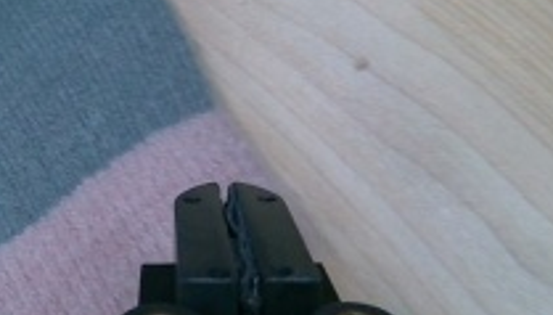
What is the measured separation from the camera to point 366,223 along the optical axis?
16.1 centimetres

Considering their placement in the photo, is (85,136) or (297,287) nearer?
(297,287)

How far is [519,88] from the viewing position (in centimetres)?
17.7

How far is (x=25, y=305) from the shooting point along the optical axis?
14.4cm

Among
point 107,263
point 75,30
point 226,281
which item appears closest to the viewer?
point 226,281

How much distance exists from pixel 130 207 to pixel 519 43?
0.400 feet

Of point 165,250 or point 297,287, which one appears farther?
point 165,250

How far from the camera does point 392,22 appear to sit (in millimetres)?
183

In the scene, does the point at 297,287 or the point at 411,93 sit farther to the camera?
the point at 411,93

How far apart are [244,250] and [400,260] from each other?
3.23 inches

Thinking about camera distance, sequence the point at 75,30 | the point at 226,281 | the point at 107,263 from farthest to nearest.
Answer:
the point at 75,30, the point at 107,263, the point at 226,281

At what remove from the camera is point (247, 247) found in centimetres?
8.6

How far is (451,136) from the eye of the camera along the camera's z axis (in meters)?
0.171

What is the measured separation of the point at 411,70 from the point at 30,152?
4.48 inches

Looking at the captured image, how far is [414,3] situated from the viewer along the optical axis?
0.185 metres

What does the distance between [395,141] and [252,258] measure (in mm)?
97

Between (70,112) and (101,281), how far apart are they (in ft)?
0.169

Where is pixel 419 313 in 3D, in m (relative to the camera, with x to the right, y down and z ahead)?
(0.036, 0.040, 0.154)

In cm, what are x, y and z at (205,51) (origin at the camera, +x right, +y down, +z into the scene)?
(-2.2, -3.2, 17.7)

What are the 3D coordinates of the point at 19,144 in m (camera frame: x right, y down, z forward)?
(-0.076, -0.004, 0.161)

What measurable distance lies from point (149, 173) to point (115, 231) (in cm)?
1.9

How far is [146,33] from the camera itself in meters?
0.174

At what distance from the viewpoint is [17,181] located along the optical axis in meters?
0.157
